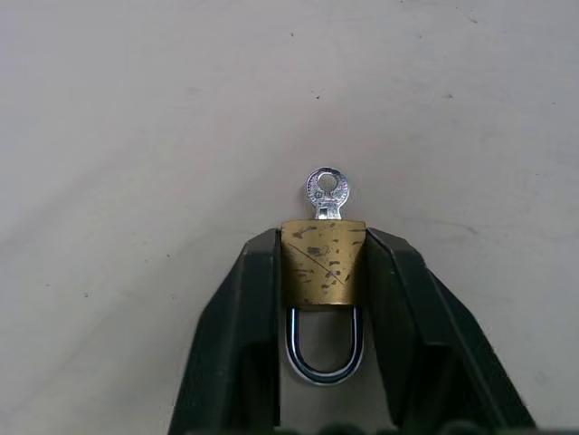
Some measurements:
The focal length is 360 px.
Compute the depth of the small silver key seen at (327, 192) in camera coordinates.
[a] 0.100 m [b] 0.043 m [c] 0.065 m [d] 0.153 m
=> a
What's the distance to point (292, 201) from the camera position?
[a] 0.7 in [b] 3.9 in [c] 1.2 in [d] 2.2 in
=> b
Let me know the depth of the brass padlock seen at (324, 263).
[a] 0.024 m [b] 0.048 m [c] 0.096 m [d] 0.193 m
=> c
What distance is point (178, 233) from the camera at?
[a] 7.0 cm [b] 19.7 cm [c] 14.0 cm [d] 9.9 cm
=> d
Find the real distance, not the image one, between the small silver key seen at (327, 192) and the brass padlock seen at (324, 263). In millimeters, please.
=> 20 mm
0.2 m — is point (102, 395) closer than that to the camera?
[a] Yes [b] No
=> a
